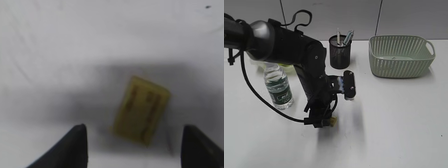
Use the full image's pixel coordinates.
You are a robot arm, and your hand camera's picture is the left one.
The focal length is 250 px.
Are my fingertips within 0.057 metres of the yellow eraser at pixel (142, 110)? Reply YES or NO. YES
